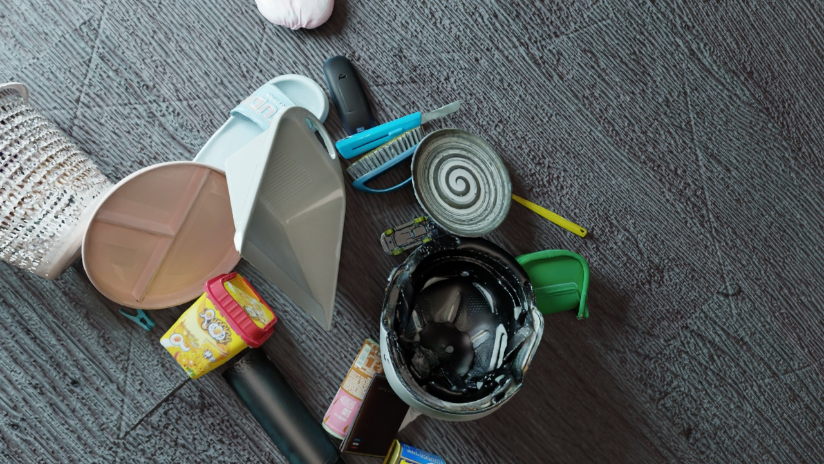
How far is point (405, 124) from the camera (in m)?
0.925
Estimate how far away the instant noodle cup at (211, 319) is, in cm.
84.8
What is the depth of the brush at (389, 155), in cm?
91.5
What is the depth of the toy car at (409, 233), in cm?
92.4
